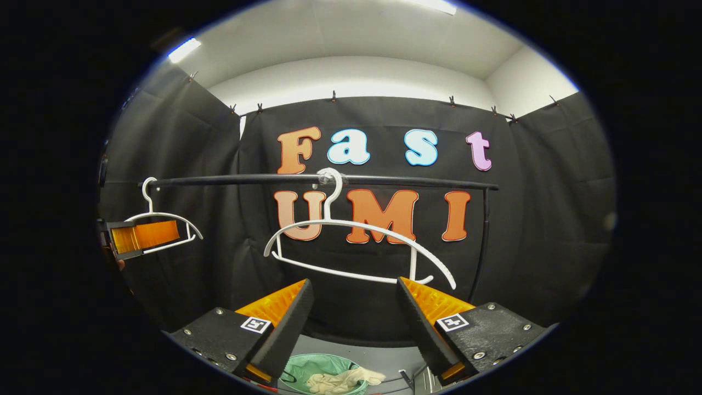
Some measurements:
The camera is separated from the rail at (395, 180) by 32.4cm.
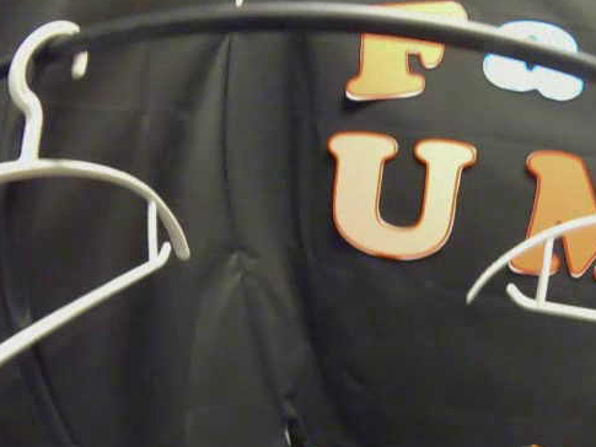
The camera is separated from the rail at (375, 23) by 16.1cm.
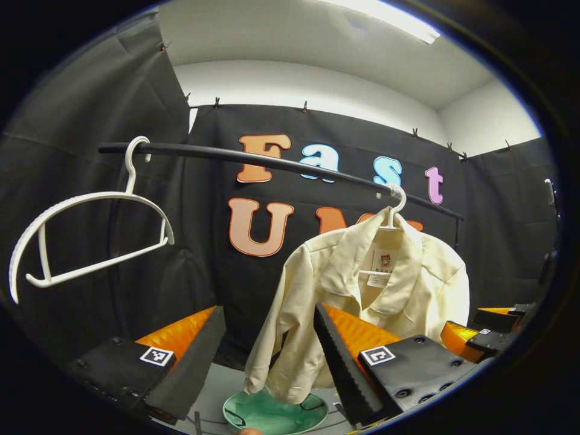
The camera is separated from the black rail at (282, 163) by 26.8cm.
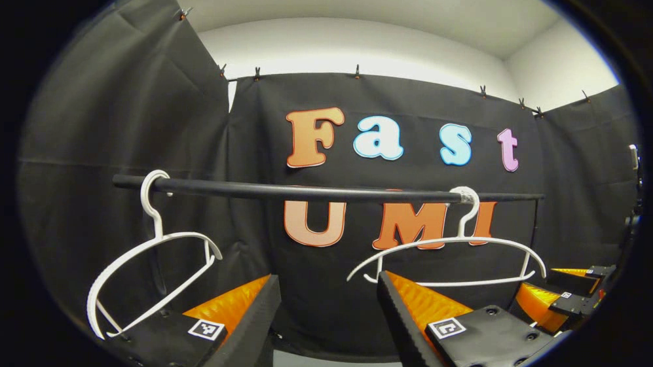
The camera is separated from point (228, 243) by 89.8cm.
